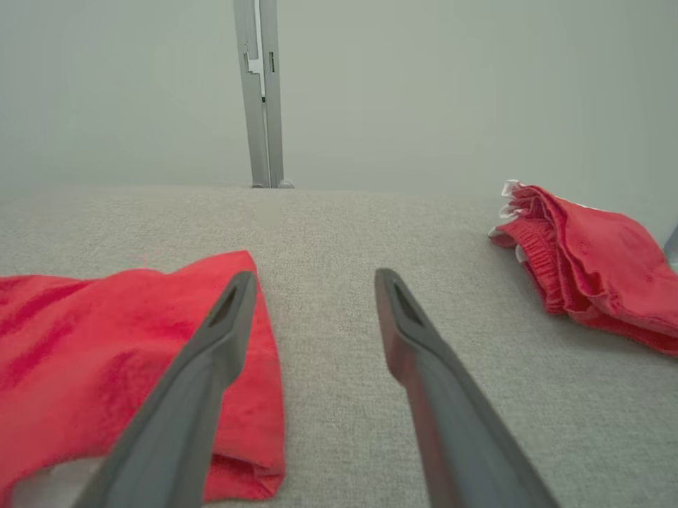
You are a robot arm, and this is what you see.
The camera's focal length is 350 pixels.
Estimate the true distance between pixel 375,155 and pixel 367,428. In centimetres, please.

approximately 59.5 cm

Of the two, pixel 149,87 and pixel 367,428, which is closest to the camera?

pixel 367,428

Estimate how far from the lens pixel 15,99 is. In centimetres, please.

approximately 58.8 cm

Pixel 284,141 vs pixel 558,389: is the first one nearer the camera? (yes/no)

no

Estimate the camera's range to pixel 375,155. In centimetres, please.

approximately 70.7 cm

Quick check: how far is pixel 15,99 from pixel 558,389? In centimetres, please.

approximately 92.8 cm

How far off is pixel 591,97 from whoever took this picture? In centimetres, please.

approximately 65.9 cm

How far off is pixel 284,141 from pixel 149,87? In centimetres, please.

approximately 26.8 cm

